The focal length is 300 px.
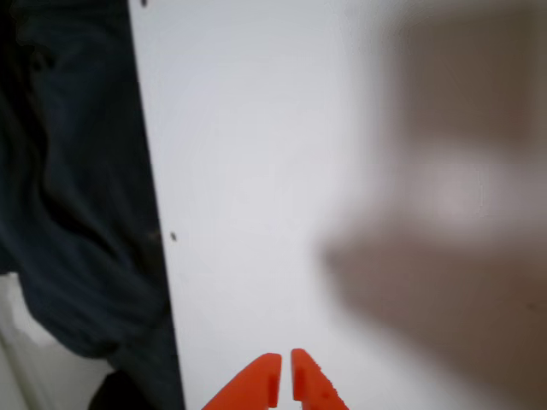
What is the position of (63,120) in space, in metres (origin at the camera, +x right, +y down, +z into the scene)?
(-0.207, -0.089, 0.295)

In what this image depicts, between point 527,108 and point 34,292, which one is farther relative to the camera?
point 34,292

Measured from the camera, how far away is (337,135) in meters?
0.12

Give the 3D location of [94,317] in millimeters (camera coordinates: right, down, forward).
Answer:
(-279, 170, 469)

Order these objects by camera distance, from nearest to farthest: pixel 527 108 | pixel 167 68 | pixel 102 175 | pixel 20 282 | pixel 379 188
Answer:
pixel 527 108 < pixel 379 188 < pixel 167 68 < pixel 102 175 < pixel 20 282

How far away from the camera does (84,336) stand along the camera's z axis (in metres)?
0.53

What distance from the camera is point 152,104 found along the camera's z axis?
0.671 ft

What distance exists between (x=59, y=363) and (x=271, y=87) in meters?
1.22

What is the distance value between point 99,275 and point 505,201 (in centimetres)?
44.1

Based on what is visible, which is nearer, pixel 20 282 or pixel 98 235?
pixel 98 235

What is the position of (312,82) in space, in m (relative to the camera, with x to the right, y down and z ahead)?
(0.016, -0.050, 0.117)

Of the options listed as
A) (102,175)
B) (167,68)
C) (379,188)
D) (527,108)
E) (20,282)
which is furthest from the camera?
(20,282)

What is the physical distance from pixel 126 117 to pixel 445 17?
29.3cm

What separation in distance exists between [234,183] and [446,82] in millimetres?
112

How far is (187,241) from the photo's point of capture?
23.2 centimetres

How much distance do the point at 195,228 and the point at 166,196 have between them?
0.04m

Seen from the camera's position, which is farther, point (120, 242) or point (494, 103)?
point (120, 242)

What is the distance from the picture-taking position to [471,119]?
0.283ft

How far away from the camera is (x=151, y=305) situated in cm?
44.6

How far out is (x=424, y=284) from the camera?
11.2 centimetres

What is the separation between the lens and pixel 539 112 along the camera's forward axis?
0.248ft

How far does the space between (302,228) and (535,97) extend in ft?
0.31

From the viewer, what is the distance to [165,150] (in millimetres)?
212
